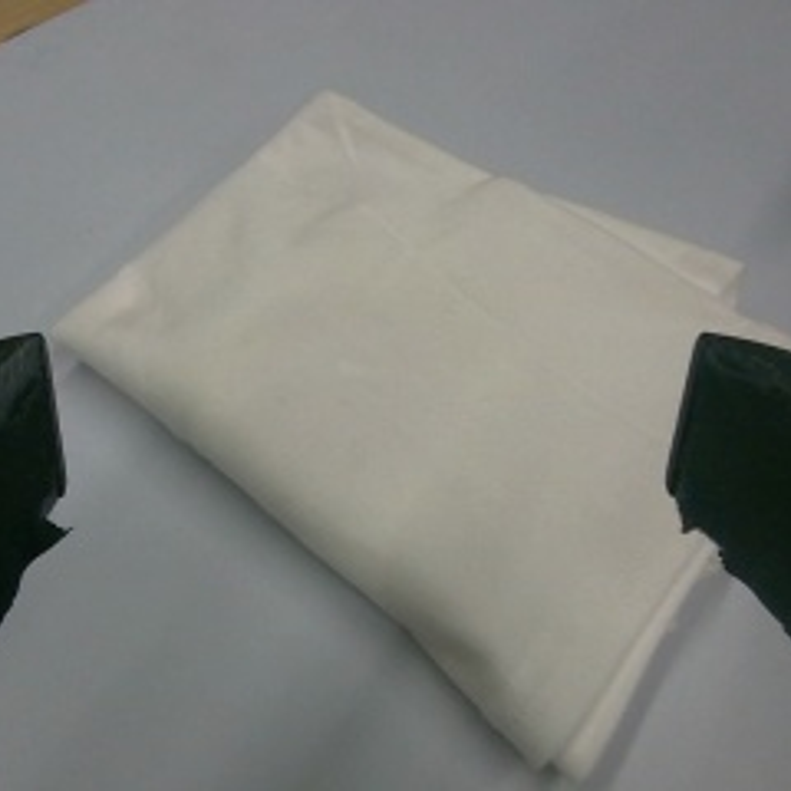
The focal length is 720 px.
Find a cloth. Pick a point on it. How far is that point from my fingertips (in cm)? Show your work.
Where the fingertips would meet: at (348, 364), depth ≈ 10.8 cm
Cloth: at (410, 433), depth ≈ 18.8 cm
Forward = object depth − fingertip depth = 18.8 − 10.8 = 8.0 cm
Right of the fingertips ≈ 2.0 cm
Down from the fingertips ≈ 1.4 cm
Distance = √(forward² + right² + down²) = √(8.0² + 2.0² + 1.4²) = 8.4 cm
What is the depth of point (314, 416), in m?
0.189
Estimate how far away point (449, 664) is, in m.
0.166
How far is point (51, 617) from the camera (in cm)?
18.1
